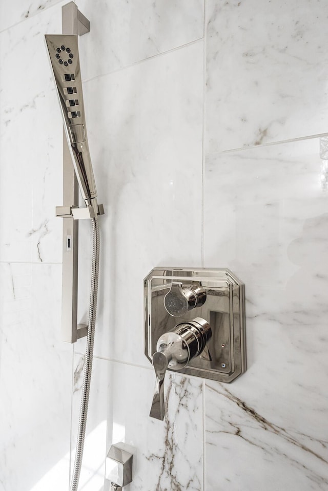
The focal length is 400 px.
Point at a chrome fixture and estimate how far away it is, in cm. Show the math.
Location: (192, 332)
Endpoints: (162, 419), (198, 269)
Size in pixels = √((198 − 162)² + (419 − 269)²) = 154 px
Physical size ≈ 20.1 cm
Distance from the camera = focal length × physical size / size in pixels = 400 × 20.1 / 154 = 52.2 cm
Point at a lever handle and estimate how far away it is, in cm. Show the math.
Location: (177, 356)
Endpoints: (149, 415), (198, 317)
Size in pixels = √((198 − 149)² + (415 − 317)²) = 110 px
Physical size ≈ 13.0 cm
Distance from the camera = focal length × physical size / size in pixels = 400 × 13.0 / 110 = 47.3 cm
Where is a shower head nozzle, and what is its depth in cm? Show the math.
Location: (73, 106)
Endpoints: (59, 34), (89, 203)
Size in pixels = √((89 − 59)² + (203 − 34)²) = 172 px
Physical size ≈ 23.6 cm
Distance from the camera = focal length × physical size / size in pixels = 400 × 23.6 / 172 = 54.9 cm
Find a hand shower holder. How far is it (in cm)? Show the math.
Location: (78, 212)
Endpoints: (56, 212), (104, 211)
Size in pixels = √((104 − 56)² + (212 − 211)²) = 48 px
Physical size ≈ 7.5 cm
Distance from the camera = focal length × physical size / size in pixels = 400 × 7.5 / 48 = 62.5 cm
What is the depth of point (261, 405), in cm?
50.1
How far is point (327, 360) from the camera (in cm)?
46.7
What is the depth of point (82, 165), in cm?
57.6
